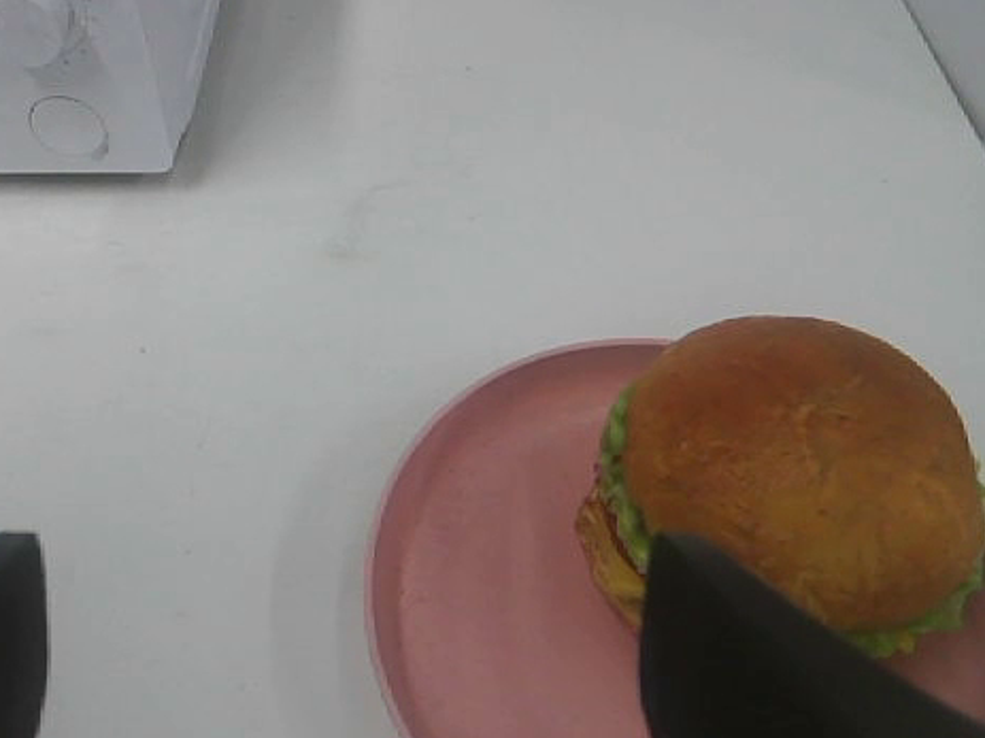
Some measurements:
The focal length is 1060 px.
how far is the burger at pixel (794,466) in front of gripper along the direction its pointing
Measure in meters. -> 0.155
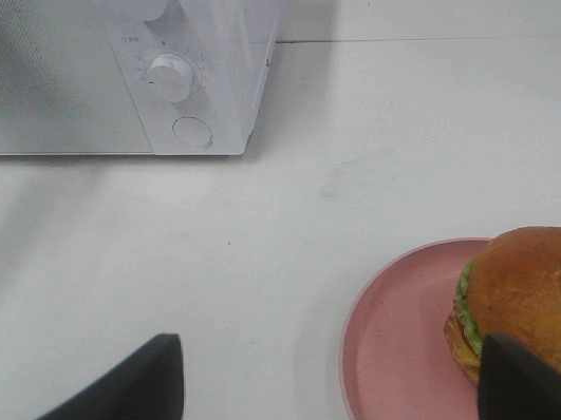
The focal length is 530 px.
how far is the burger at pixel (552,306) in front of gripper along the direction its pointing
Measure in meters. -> 0.154
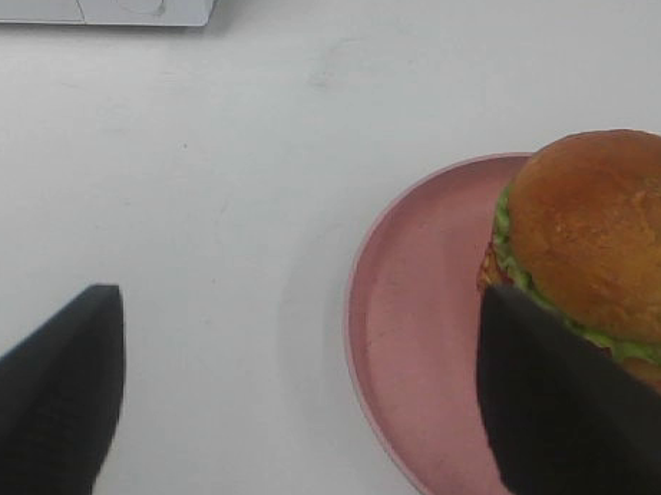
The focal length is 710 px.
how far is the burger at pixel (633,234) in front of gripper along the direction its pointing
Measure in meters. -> 0.150
